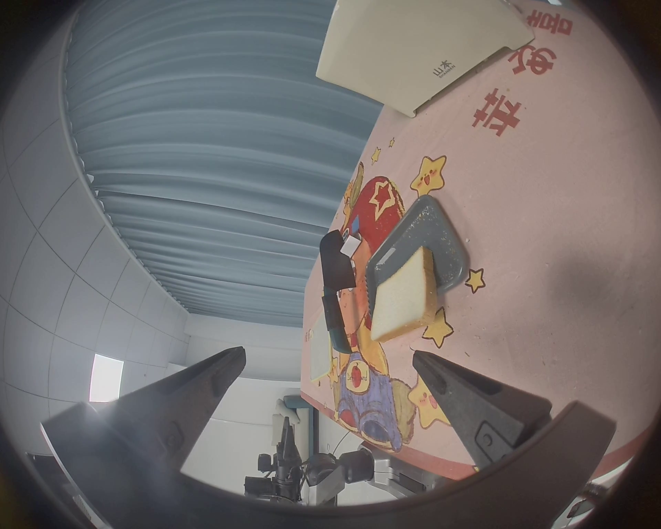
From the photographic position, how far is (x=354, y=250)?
0.373m

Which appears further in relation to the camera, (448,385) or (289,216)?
(289,216)

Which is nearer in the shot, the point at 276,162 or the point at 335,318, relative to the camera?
the point at 335,318

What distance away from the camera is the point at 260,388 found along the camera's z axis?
9.727ft

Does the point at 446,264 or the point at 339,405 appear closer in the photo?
the point at 446,264

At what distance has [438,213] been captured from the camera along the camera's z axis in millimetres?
160

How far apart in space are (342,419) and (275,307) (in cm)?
264.5

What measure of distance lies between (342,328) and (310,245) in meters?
1.243

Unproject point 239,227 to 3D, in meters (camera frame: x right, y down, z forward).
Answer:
(-0.704, -0.286, 1.276)

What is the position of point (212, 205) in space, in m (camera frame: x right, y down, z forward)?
(-0.800, -0.402, 1.049)

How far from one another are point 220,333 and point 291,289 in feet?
8.115

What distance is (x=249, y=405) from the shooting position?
9.107 ft

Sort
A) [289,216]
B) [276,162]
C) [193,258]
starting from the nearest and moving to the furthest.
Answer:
[276,162] → [289,216] → [193,258]

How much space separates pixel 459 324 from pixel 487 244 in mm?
69

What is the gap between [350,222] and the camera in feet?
1.444

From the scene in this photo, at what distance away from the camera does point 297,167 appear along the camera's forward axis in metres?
0.940

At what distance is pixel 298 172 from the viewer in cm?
97.5

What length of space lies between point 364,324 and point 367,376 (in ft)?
0.273

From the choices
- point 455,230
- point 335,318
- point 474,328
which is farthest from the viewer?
point 335,318

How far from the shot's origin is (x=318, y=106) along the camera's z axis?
656 mm

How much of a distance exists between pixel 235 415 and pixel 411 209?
436.7cm

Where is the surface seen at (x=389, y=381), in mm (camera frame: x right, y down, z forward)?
(75, 147, 194)

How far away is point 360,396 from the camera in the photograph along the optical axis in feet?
0.818
